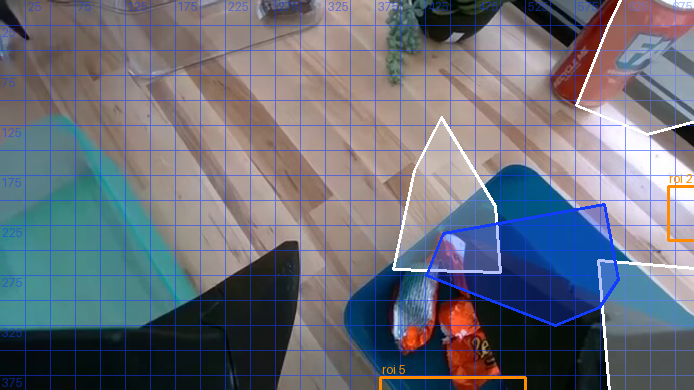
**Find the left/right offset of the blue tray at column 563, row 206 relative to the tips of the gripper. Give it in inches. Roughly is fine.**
6 inches right.

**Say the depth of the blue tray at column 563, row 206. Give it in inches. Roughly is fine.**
Approximately 10 inches.

